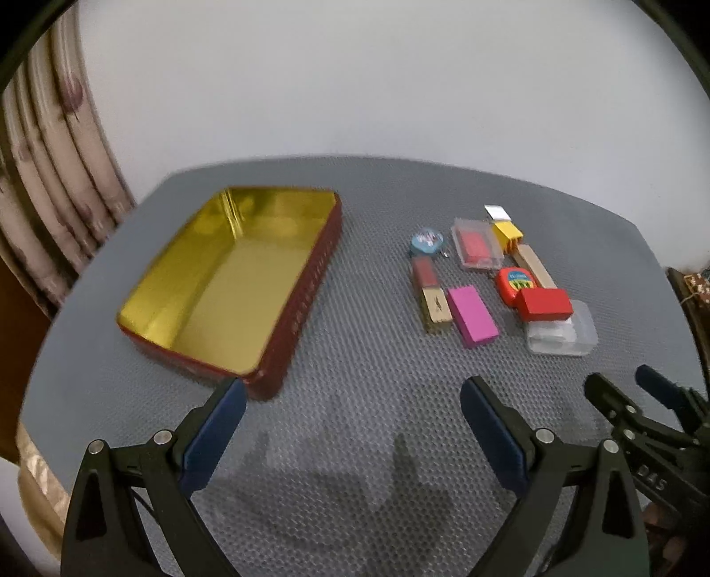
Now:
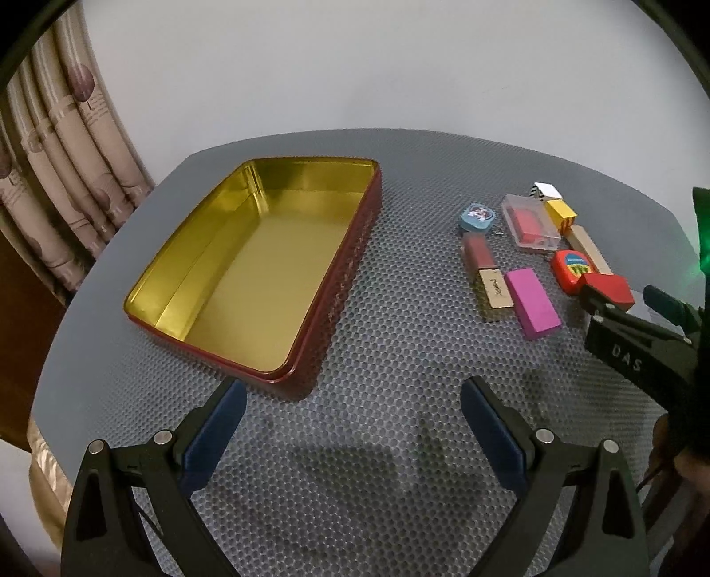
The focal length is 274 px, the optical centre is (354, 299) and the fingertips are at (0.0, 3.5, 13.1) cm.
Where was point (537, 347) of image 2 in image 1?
[476, 354]
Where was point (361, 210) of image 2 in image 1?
[323, 237]
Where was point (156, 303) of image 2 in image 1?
[144, 316]
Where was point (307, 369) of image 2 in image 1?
[275, 373]
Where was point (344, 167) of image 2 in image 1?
[309, 197]
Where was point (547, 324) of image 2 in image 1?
[486, 334]
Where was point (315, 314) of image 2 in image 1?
[281, 326]
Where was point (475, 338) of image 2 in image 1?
[419, 348]
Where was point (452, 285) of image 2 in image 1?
[401, 302]
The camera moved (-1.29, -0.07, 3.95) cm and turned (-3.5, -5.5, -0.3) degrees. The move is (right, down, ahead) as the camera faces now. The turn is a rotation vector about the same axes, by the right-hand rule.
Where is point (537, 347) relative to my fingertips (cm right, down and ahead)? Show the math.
Same point in image 1: (476, 354)
Lens distortion: too large to triangulate
Depth by eye ~ 18.3 cm
Right of the camera ~ 14.8 cm
Down from the camera ~ 3.9 cm
Offset = (right, down, depth) - fingertips = (14.8, 3.9, 18.3) - (0.0, 3.5, 13.1) = (14.8, 0.4, 5.2) cm
Would the fingertips close on that exact spot? no
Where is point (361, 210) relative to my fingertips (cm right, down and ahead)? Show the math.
Same point in image 1: (323, 237)
Lens distortion: too large to triangulate
Depth by eye ~ 23.1 cm
Right of the camera ~ 0.6 cm
Down from the camera ~ -7.7 cm
Offset = (right, down, depth) - fingertips = (0.6, -7.7, 23.1) - (0.0, 3.5, 13.1) = (0.6, -11.2, 10.0) cm
Would the fingertips close on that exact spot? no
